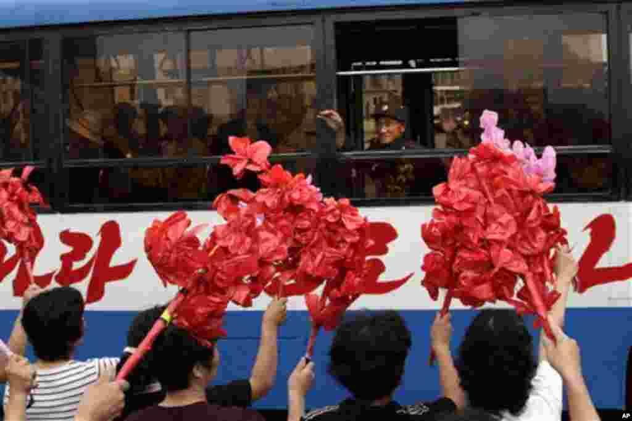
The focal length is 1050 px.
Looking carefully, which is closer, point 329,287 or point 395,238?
point 329,287

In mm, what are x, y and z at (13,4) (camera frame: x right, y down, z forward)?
(-1916, -1302, 6641)

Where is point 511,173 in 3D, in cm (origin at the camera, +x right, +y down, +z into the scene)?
(62, -12, 335)

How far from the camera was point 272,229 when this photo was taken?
3.80m

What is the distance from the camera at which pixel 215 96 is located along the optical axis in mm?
6387

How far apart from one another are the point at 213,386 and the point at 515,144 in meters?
1.40

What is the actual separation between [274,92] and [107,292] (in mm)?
1623

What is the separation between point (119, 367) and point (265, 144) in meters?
1.06

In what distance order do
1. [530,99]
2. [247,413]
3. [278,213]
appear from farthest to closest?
[530,99]
[278,213]
[247,413]

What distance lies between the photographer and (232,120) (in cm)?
638

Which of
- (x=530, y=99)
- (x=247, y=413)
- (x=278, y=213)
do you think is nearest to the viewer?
(x=247, y=413)

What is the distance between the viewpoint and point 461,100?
6152 millimetres

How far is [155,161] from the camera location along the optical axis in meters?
6.46

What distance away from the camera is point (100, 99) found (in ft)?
21.5

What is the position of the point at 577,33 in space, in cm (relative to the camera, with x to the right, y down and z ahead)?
(150, -102, 602)

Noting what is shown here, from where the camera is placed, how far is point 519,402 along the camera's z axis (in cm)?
306

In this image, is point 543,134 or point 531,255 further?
point 543,134

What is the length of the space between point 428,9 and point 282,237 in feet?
8.85

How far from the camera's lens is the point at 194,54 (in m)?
6.38

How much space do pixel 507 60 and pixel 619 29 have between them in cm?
65

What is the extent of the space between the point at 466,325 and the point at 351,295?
2347mm

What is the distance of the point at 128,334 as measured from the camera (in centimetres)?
378

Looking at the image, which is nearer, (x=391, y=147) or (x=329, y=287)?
(x=329, y=287)
